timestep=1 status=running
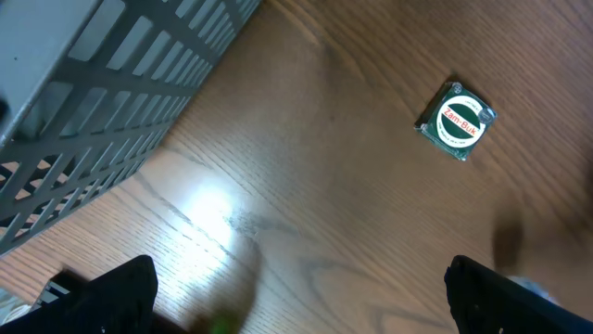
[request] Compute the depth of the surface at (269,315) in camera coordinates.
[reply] Close to 37.6 centimetres.
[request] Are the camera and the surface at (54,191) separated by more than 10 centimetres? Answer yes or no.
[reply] Yes.
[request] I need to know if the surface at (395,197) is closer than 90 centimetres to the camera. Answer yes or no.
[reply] Yes.
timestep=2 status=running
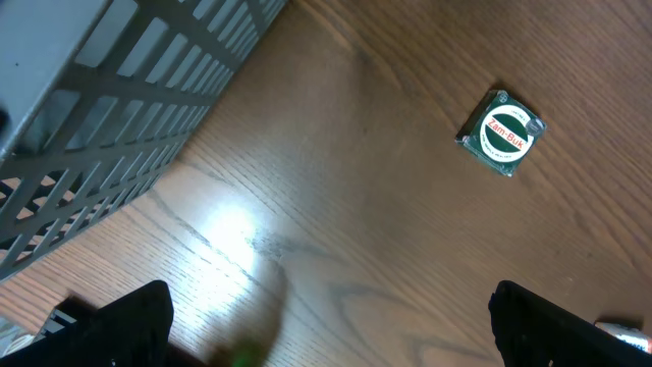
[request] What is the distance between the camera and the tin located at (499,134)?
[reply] It's roughly 32.5 centimetres from the lens.
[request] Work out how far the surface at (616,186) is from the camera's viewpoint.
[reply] I'd estimate 36.3 centimetres.
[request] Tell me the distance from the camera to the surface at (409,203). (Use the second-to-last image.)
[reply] The surface at (409,203) sits about 36.2 centimetres away.
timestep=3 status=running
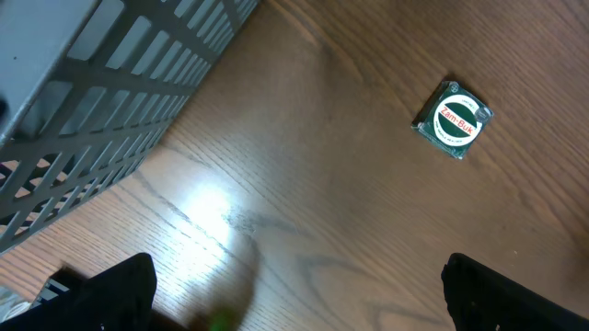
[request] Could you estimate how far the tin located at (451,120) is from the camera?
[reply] Roughly 32.5 centimetres from the viewpoint.
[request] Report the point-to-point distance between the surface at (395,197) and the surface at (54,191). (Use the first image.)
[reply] Around 31.9 centimetres, point to point.
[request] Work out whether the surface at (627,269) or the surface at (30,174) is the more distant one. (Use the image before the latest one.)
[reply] The surface at (627,269) is the more distant one.
